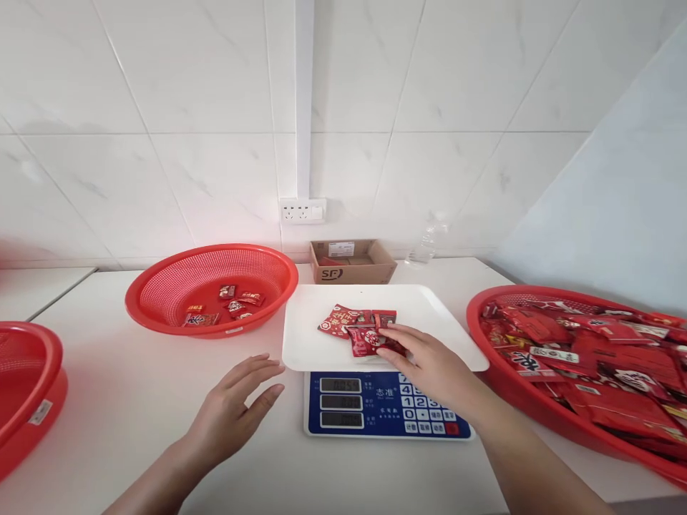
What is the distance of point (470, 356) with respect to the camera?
374mm

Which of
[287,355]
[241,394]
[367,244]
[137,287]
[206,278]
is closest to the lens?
[241,394]

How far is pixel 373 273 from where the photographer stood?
1.964ft

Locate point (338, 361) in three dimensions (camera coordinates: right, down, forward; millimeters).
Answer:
(-9, 205, 338)

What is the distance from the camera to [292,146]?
1.524ft

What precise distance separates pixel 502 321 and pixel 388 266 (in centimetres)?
24.7

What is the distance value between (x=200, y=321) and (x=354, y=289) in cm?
35.0

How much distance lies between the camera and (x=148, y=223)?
0.519m

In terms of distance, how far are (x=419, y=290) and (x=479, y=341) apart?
15.4 cm

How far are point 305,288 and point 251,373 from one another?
0.254 m

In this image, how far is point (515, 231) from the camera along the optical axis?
77.4cm

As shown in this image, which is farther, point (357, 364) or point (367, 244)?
point (367, 244)

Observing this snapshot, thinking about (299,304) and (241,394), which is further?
(299,304)

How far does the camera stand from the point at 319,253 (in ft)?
2.238

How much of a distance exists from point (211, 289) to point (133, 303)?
0.183 m

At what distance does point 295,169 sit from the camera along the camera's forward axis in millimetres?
499

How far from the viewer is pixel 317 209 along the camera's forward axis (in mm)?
573

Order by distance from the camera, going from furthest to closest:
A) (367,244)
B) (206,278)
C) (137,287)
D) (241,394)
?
(367,244), (206,278), (137,287), (241,394)

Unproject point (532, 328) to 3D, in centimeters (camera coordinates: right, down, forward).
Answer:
(29.8, 15.3, 43.1)

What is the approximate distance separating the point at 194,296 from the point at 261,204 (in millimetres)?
349

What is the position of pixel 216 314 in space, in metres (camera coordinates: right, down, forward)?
(-0.287, 0.174, 0.467)

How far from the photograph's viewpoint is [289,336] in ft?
1.169
